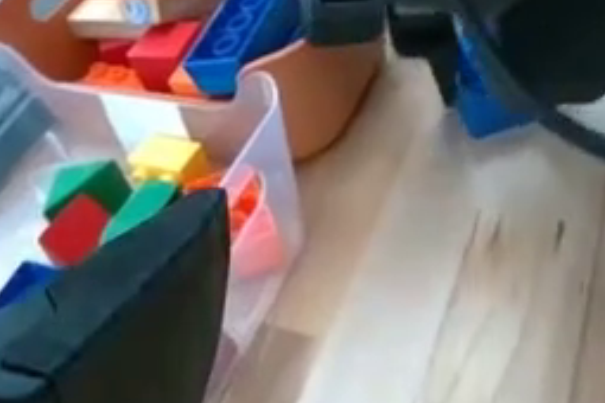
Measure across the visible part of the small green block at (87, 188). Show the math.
Real size ≈ 3.6 cm
Edges: (48, 193), (126, 184)
Size in pixels = √((126 - 48)² + (193 - 184)²) = 79 px
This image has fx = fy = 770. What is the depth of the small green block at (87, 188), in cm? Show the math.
Distance = focal length · real size / size in pixels = 770 · 3.6 / 79 = 35.1 cm
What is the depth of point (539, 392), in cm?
27.9
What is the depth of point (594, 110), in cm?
38.2
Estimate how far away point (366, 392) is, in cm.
29.3
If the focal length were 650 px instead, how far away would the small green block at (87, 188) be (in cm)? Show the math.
Distance = focal length · real size / size in pixels = 650 · 3.6 / 79 = 29.6 cm
